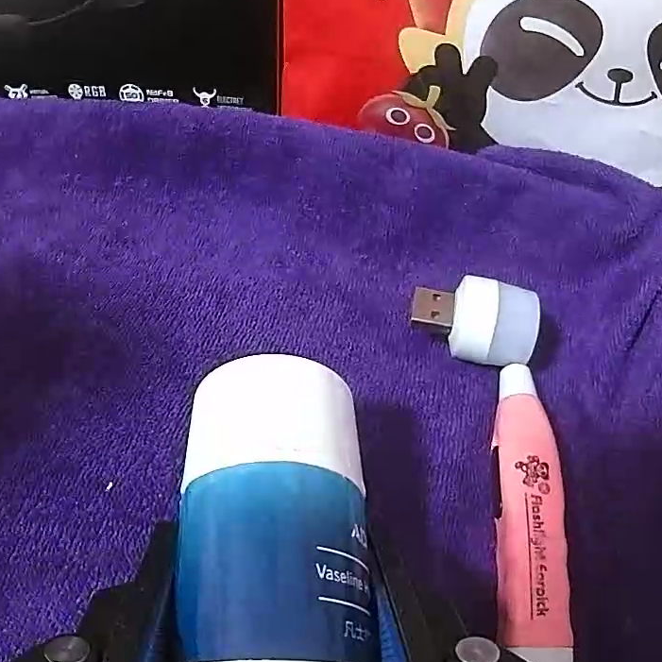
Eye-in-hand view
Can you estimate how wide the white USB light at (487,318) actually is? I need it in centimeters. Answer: 2.3 cm
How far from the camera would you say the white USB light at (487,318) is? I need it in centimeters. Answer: 14.2 cm
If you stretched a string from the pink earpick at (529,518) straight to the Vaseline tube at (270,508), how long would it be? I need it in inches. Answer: 2.5 in
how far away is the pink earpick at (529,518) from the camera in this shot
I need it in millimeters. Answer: 119 mm
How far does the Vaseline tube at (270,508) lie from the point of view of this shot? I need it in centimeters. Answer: 9.5 cm
